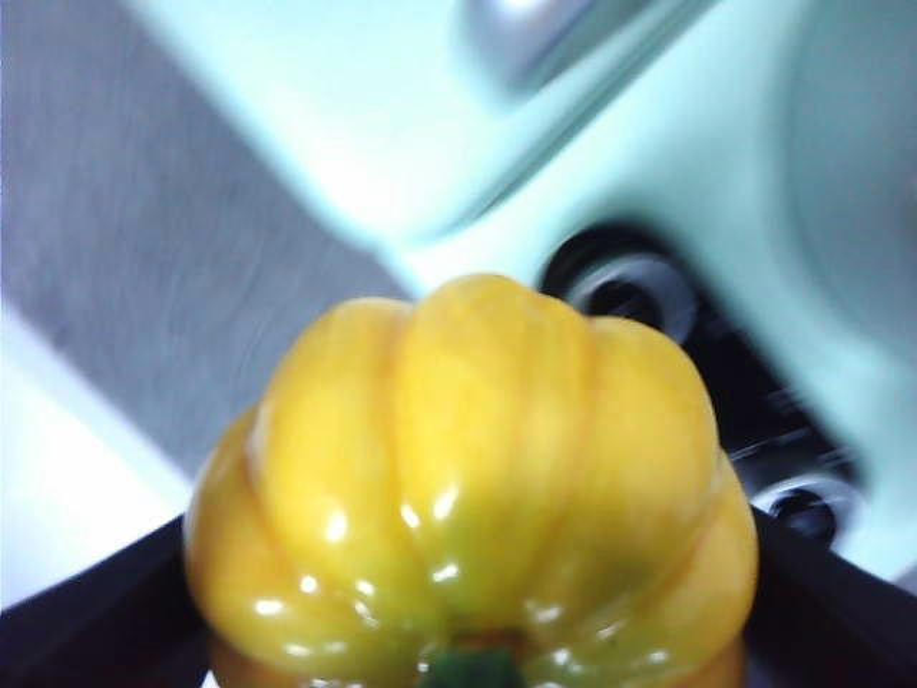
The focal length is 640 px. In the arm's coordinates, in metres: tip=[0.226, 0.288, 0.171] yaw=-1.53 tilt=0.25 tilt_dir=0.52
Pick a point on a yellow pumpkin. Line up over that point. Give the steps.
Yellow pumpkin: pixel (476, 466)
Where the gripper would land: (475, 497)
Error right in the image ≈ 0.004 m
Error up in the image ≈ 0.024 m
Image right, in the arm's axes = (cos(yaw), sin(yaw)) = (cos(-1.53), sin(-1.53)) = (0.041, -0.999)
Image up, in the arm's axes = (-sin(yaw), cos(yaw)) = (0.999, 0.041)
Move = error right * image right + error up * image up = 0.004 * (0.041, -0.999) + 0.024 * (0.999, 0.041) = (0.024, -0.003) m
Goal = tip + move = (0.226, 0.288) + (0.024, -0.003) = (0.250, 0.285) m
Distance to move = sqrt(0.024^2 + (-0.003)^2) = 0.024 m
Already lined up (within 0.02 m)? 0.024 >= 0.02, so no
